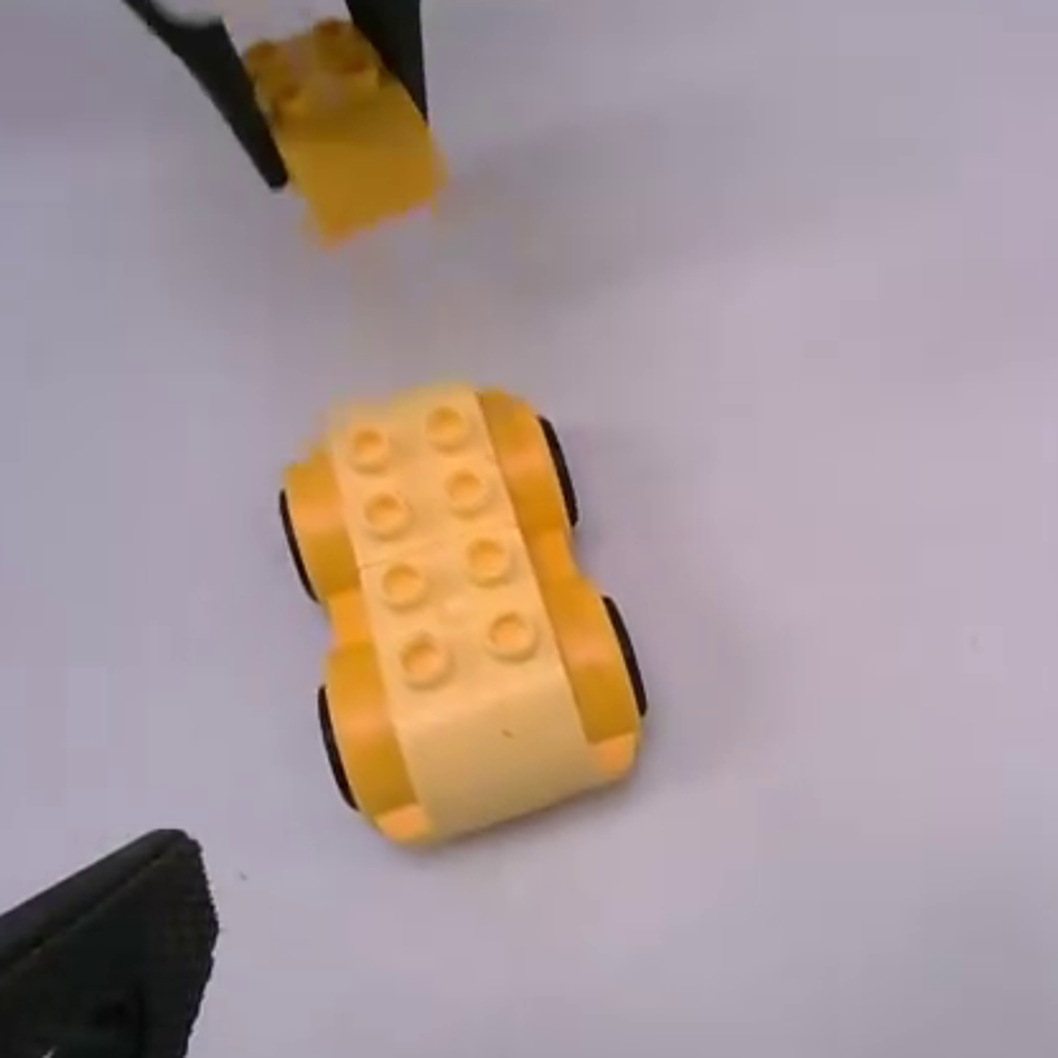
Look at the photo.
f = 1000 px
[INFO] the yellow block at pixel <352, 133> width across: 0.030m.
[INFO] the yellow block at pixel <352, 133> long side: 0.042m.
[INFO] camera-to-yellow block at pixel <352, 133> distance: 0.215m.
